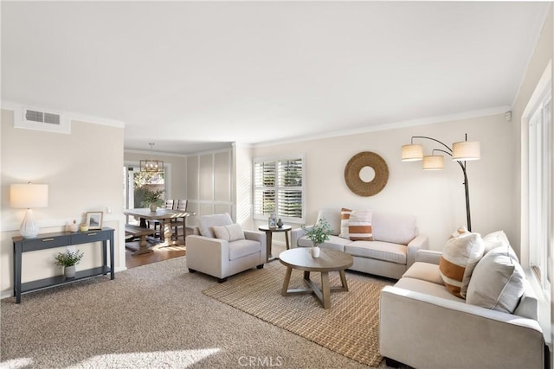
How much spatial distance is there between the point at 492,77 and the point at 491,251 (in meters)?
1.75

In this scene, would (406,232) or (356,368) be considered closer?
(356,368)

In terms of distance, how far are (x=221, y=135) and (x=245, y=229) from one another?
2.36 meters

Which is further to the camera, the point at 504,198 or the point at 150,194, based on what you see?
the point at 150,194

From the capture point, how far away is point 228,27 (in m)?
1.74

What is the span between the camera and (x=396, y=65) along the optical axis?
2.30 metres

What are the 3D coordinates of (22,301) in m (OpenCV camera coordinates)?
(-2.94, 1.35, 3.06)

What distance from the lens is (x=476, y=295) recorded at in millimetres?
1761

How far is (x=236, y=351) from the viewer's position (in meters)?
2.14

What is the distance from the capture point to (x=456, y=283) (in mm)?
2154

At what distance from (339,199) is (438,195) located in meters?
1.62

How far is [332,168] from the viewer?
16.8 feet

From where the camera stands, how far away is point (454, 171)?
386cm

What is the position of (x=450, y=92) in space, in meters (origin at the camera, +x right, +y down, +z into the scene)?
(1.97, -1.04, 3.01)

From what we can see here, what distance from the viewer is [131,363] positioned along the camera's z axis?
6.60 feet

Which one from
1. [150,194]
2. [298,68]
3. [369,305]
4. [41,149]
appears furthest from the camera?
[150,194]

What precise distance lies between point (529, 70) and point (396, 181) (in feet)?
7.59

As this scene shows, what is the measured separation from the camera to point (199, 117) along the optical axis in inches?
157

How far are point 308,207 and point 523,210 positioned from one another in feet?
11.1

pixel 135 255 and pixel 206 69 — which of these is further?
pixel 135 255

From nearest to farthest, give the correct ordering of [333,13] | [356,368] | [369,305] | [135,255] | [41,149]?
[333,13] → [356,368] → [369,305] → [41,149] → [135,255]

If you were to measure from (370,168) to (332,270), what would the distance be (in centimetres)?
242

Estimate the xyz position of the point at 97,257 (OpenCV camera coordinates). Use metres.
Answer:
(-2.69, 1.10, 3.98)
